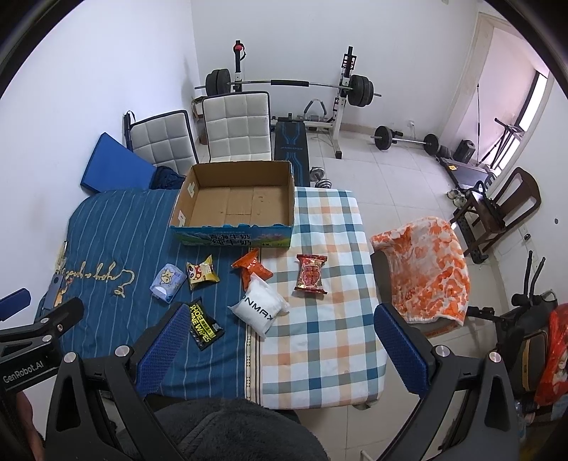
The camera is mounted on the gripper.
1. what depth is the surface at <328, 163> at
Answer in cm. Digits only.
190.6
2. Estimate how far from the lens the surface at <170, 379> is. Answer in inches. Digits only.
15.8
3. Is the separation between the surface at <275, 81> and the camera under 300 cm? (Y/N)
Y
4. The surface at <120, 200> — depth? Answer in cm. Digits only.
67.0
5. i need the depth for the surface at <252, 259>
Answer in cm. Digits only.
55.7
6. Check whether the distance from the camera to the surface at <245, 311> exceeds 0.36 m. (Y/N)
Y
